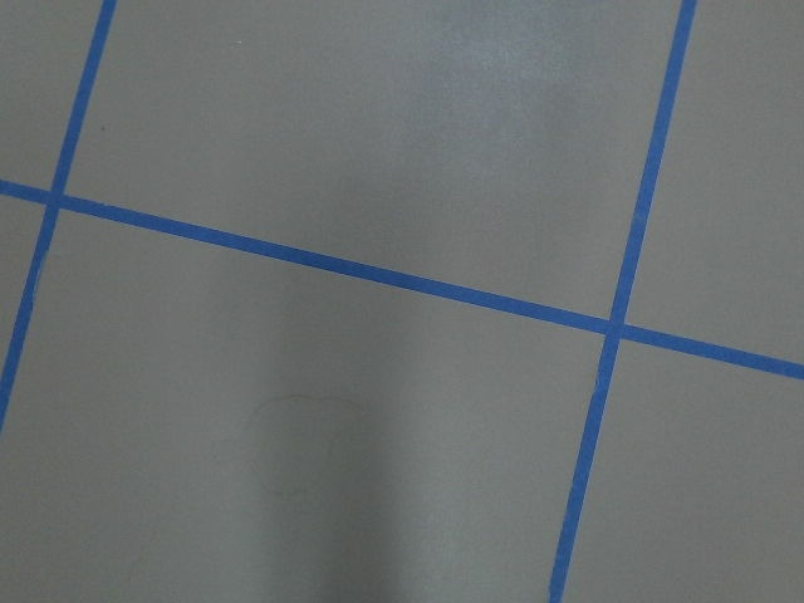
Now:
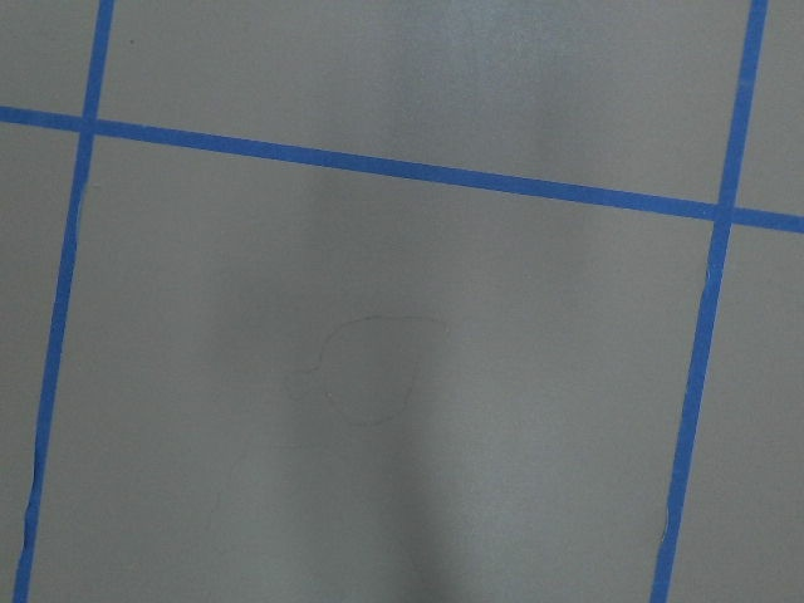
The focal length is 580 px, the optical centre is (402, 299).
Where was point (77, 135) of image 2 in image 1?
[43, 207]
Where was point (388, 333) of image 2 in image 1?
[312, 411]
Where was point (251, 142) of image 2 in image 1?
[203, 228]
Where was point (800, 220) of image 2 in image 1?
[680, 340]
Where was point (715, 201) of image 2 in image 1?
[607, 317]
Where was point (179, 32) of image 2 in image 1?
[146, 123]
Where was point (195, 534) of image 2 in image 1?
[118, 584]
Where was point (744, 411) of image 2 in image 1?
[621, 505]
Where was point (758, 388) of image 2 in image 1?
[635, 486]
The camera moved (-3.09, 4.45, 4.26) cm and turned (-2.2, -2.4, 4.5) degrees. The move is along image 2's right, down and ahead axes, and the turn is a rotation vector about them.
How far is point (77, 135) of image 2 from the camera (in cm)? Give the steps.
Match in image 1: (43, 207)
Lens distortion: small
Corrected for the turn = (43, 207) rotated by (2.2, 2.4, -4.5) degrees = (67, 214)
Parallax in y = 214 - 135 = 79 px
Pixels from centre = 214 - 299 = -85 px
Depth = (focal length × move down - pixels from centre × move ahead) / parallax = (580 × 4.45 - (-85) × 4.26) / 79 = (2581 - (-362.1)) / 79 = 2943.1 / 79 = 37.3 cm
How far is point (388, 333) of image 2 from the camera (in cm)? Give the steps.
Match in image 1: (312, 411)
Lens distortion: small
Corrected for the turn = (312, 411) rotated by (2.2, 2.4, -4.5) degrees = (345, 393)
Parallax in y = 393 - 333 = 60 px
Pixels from centre = 393 - 299 = 94 px
Depth = (focal length × move down - pixels from centre × move ahead) / parallax = (580 × 4.45 - 94 × 4.26) / 60 = (2581 - 400.44) / 60 = 2180.56 / 60 = 36.3 cm
